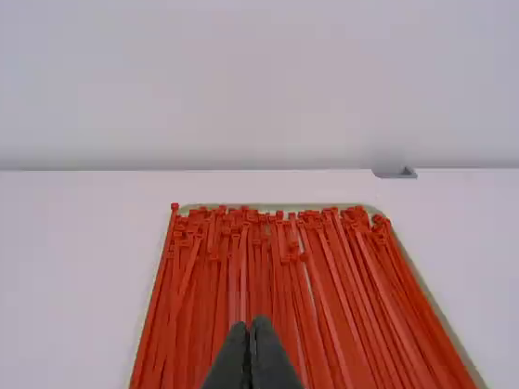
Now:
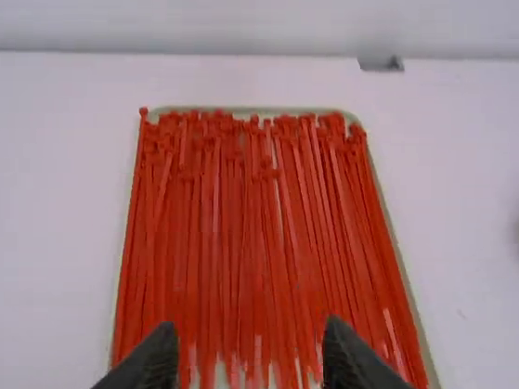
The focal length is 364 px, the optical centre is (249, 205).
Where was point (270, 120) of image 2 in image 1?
[295, 214]
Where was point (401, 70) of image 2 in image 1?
[414, 176]
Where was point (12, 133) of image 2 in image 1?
[53, 226]
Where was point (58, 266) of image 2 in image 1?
[73, 340]
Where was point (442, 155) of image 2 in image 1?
[472, 239]
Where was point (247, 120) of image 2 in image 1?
[272, 213]
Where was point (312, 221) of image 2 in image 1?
[346, 297]
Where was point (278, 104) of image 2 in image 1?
[300, 202]
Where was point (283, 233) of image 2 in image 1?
[316, 309]
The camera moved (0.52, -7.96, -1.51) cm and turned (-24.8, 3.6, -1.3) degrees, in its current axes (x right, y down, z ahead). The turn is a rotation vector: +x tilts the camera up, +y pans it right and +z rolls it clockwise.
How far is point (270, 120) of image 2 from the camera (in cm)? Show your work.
Same point in image 1: (295, 214)
Lens distortion: small
With the camera's turn undone = (295, 214) rotated by (24.8, -3.6, 1.3) degrees = (276, 49)
Disparity in y = 49 - 120 = -71 px
Pixels from centre = 49 - 205 = -156 px
Depth = (focal length · move down - pixels from centre · move ahead) / disparity = (364 · (-7.96) - (-156) · (-1.51)) / (-71) = (-2897.44 - 235.56) / (-71) = -3133 / (-71) = 44.1 cm
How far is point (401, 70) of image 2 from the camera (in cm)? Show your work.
Same point in image 1: (414, 176)
Lens distortion: small
With the camera's turn undone = (414, 176) rotated by (24.8, -3.6, 1.3) degrees = (410, 8)
Disparity in y = 8 - 70 = -62 px
Pixels from centre = 8 - 205 = -197 px
Depth = (focal length · move down - pixels from centre · move ahead) / disparity = (364 · (-7.96) - (-197) · (-1.51)) / (-62) = (-2897.44 - 297.47) / (-62) = -3194.91 / (-62) = 51.5 cm
